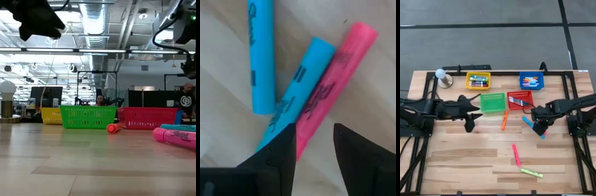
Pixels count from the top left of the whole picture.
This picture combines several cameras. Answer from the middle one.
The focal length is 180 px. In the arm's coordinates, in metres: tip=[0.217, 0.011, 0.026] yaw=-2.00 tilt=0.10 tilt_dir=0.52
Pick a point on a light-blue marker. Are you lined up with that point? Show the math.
Light-blue marker: pixel (297, 92)
Going straight down, the gripper lands at: (315, 113)
Gap right in the picture: about -0.013 m
Gap up in the picture: about 0.016 m
Picture right, in the arm's axes = (cos(yaw), sin(yaw)) = (cos(-2.00), sin(-2.00)) = (-0.416, -0.909)
Picture up, in the arm's axes = (-sin(yaw), cos(yaw)) = (0.909, -0.416)
Move = gap right * picture right + gap up * picture up = -0.013 * (-0.416, -0.909) + 0.016 * (0.909, -0.416) = (0.020, 0.005) m
Goal = tip + move = (0.217, 0.011) + (0.020, 0.005) = (0.237, 0.016) m
Distance to move = sqrt(0.020^2 + 0.005^2) = 0.021 m
Lined up (within 0.02 m)? 0.021 >= 0.02, so no
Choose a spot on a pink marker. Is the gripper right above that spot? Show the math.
Pink marker: pixel (333, 87)
Going straight down, the gripper lands at: (315, 113)
Gap right in the picture: about 0.012 m
Gap up in the picture: about 0.020 m
Picture right, in the arm's axes = (cos(yaw), sin(yaw)) = (cos(-2.00), sin(-2.00)) = (-0.416, -0.909)
Picture up, in the arm's axes = (-sin(yaw), cos(yaw)) = (0.909, -0.416)
Move = gap right * picture right + gap up * picture up = 0.012 * (-0.416, -0.909) + 0.020 * (0.909, -0.416) = (0.013, -0.019) m
Goal = tip + move = (0.217, 0.011) + (0.013, -0.019) = (0.230, -0.008) m
Distance to move = sqrt(0.013^2 + (-0.019)^2) = 0.023 m
Lined up (within 0.02 m)? 0.023 >= 0.02, so no
